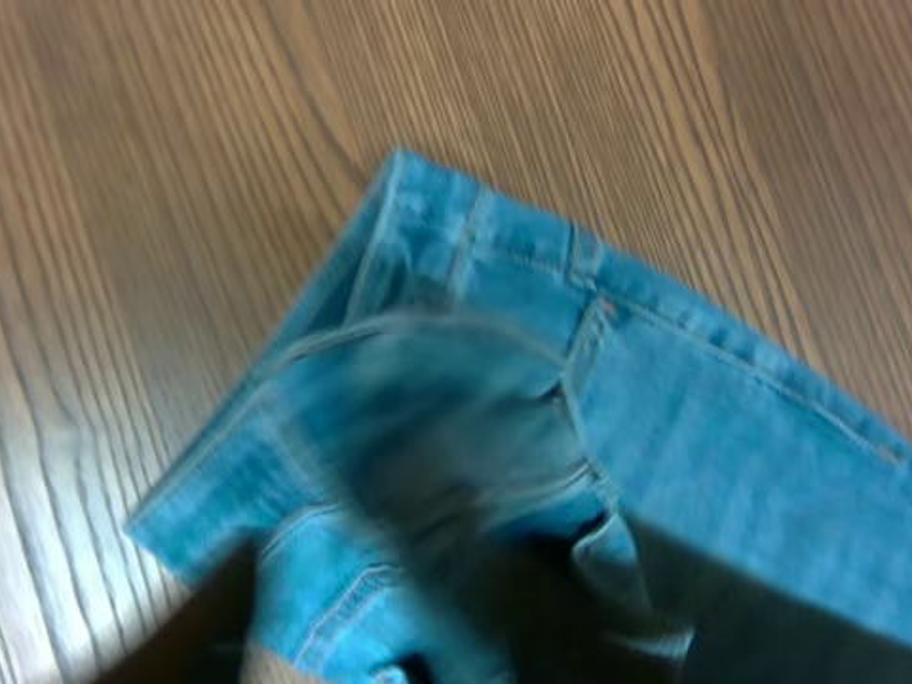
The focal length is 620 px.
Prompt: How far forward until the jaws are level with the denim @ (749, 512) (cm)? Reply in plain English.
Response: Approx. 14.1 centimetres.

Prompt: how much to nudge the hand left or right for the denim @ (749, 512)
I need it in cm. Reply in plain English.
Response: It's 16.2 centimetres to the right.

